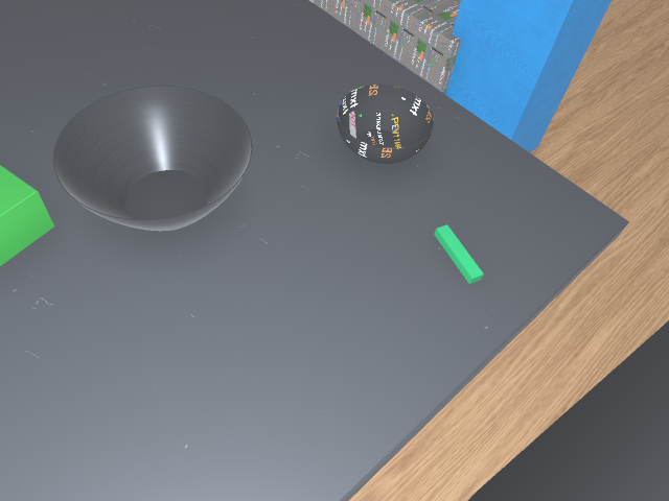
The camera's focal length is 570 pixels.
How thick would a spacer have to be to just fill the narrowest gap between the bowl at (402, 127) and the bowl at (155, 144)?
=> 0.10 meters.
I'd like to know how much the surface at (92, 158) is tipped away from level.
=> 57°.
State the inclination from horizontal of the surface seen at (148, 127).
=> 56°.
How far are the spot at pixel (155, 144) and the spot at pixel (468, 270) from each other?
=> 0.33 meters.
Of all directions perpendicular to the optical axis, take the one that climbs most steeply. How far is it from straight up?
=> 53°.
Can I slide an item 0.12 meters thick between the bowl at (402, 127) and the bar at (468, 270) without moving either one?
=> No.
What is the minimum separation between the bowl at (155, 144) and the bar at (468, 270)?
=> 0.19 meters.
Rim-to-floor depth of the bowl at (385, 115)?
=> 0.04 meters.
